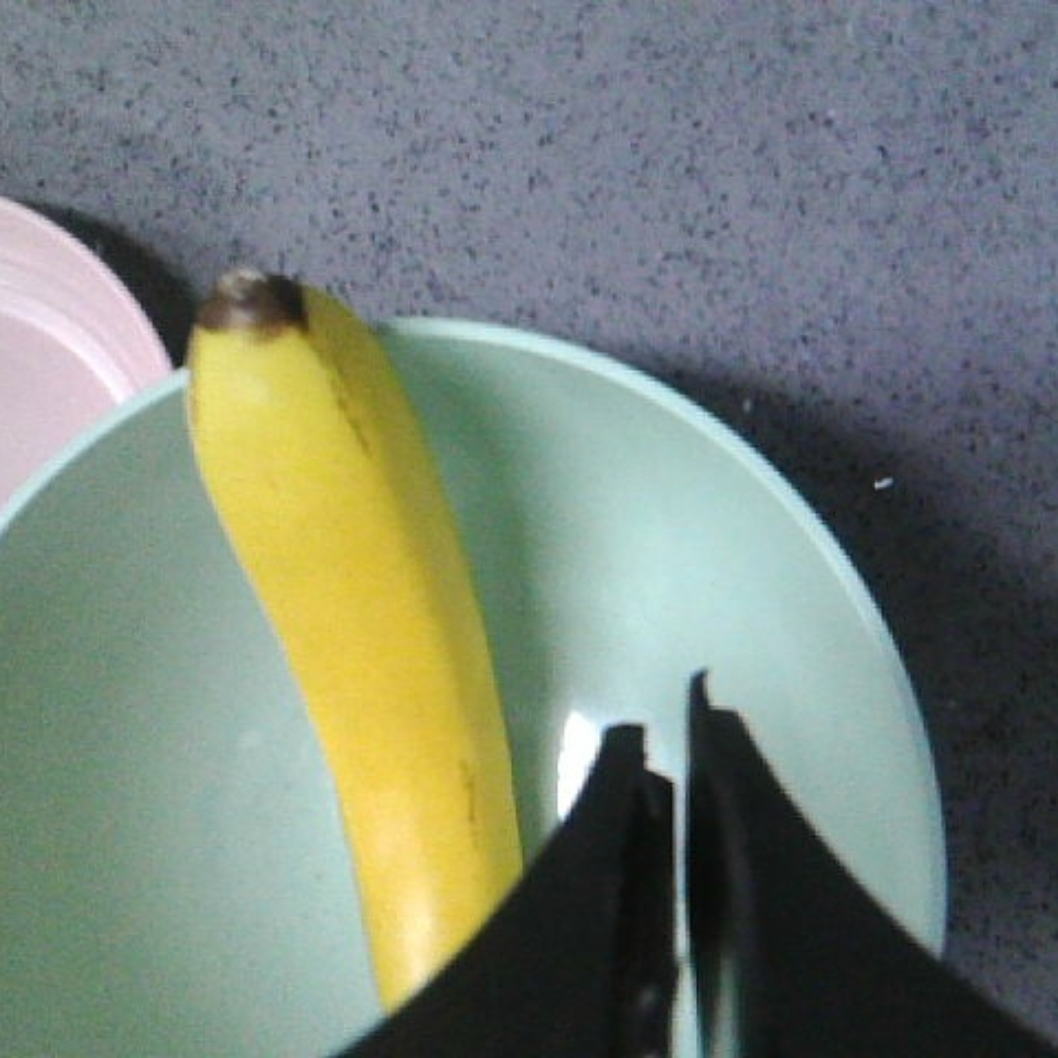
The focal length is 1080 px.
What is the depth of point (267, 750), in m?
0.27
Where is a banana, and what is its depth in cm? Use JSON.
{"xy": [316, 463], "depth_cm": 18.5}
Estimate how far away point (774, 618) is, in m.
0.24
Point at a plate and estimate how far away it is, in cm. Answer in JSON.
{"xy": [56, 342], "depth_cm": 31.0}
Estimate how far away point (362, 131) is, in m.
0.32
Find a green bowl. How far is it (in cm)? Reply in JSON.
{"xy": [155, 882], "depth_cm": 25.0}
